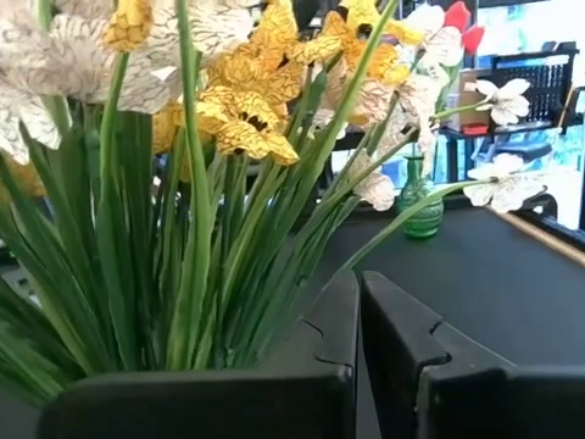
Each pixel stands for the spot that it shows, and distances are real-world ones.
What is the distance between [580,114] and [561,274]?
2335mm

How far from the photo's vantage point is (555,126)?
7.378 ft

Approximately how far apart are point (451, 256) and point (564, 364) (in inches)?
9.29

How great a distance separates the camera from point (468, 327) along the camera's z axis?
0.39 metres

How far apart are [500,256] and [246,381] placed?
57.7 centimetres

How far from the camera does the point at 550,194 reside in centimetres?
66.3

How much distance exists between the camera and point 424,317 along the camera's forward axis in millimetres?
74

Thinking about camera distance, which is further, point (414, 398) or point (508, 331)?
point (508, 331)

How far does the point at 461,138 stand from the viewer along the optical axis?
2457 mm

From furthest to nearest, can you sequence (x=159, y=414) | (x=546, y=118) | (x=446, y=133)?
(x=446, y=133), (x=546, y=118), (x=159, y=414)

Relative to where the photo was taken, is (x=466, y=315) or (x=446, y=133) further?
(x=446, y=133)

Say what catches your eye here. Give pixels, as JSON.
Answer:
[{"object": "green vase", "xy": [424, 214]}]

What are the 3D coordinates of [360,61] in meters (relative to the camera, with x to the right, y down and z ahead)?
(0.024, -0.056, 0.139)

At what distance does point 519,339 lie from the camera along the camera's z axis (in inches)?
14.25

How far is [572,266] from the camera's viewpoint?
47.8 centimetres

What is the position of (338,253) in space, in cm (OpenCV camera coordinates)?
(7.1, 5.1, 60.3)

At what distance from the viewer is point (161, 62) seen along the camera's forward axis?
4.54 inches
